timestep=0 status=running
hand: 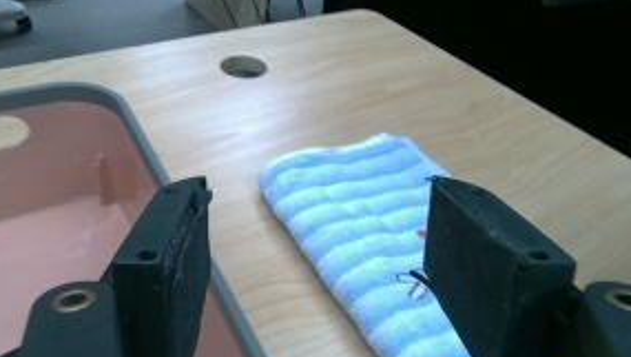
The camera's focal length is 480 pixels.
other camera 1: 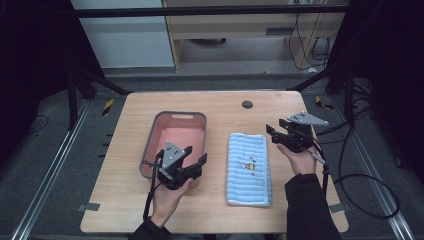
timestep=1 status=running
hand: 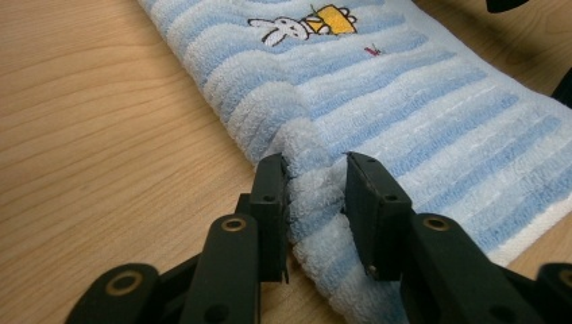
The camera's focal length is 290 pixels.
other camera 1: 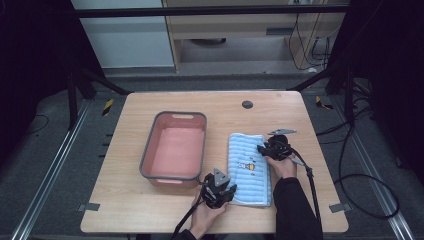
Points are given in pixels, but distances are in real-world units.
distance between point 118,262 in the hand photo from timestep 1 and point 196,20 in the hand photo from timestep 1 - 9.6 centimeters
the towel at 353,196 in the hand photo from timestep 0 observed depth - 34.5 centimeters
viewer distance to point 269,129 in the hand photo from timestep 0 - 42.2 centimeters
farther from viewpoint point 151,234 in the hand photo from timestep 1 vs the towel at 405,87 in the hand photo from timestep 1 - the towel at 405,87 in the hand photo from timestep 1
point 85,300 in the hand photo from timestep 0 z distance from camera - 6.4 centimeters
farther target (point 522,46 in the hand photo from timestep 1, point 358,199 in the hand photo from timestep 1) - point 522,46 in the hand photo from timestep 1
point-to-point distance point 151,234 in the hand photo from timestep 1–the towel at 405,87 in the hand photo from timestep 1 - 12.0 centimeters
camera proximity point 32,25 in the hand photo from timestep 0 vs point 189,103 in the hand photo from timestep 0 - point 189,103 in the hand photo from timestep 0
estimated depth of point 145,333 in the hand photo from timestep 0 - 7.0 centimeters
